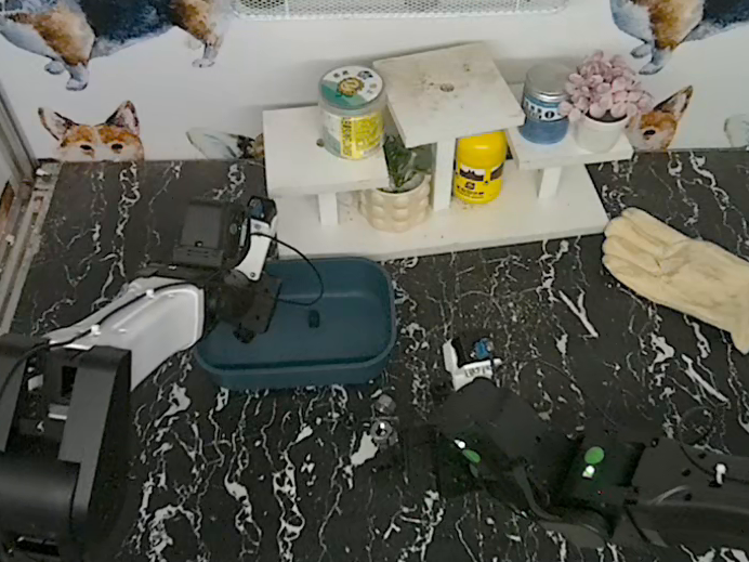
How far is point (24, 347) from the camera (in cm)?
53.7
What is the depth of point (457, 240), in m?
1.12
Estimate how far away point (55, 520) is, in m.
0.50
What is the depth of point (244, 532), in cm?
88.2
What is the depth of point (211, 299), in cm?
74.4
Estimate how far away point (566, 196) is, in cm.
117.5
